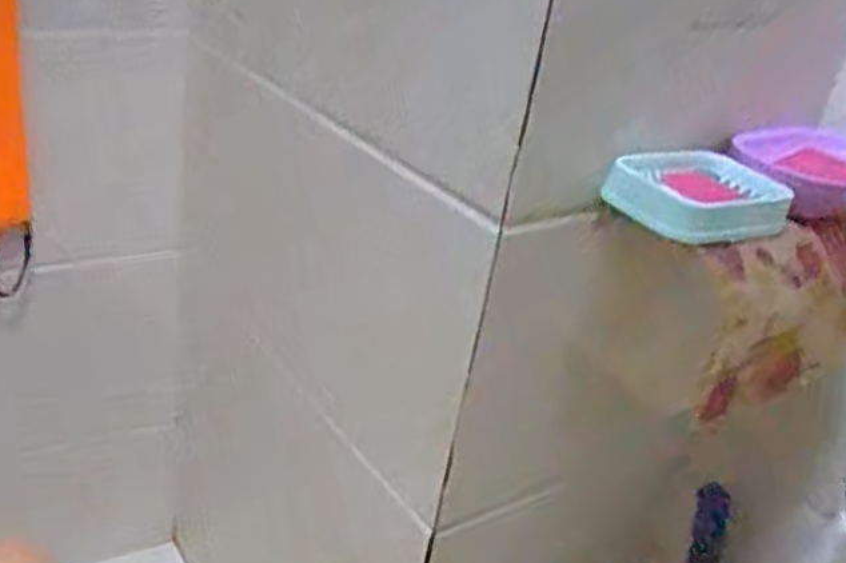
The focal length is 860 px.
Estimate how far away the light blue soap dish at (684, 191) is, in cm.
63.3
